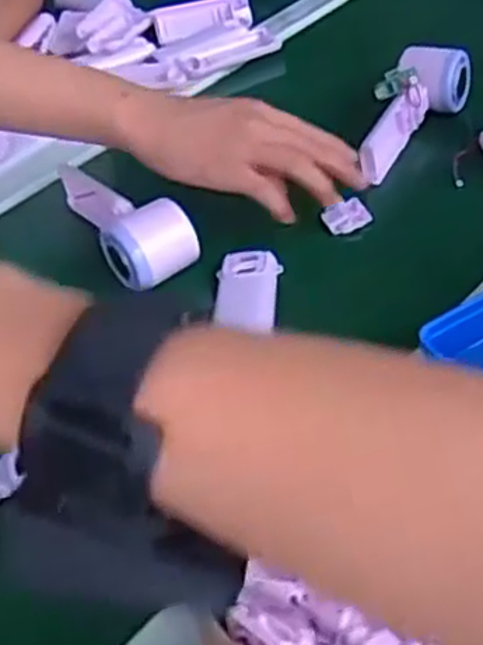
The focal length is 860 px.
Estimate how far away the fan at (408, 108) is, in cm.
75.8
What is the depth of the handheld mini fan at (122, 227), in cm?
68.6
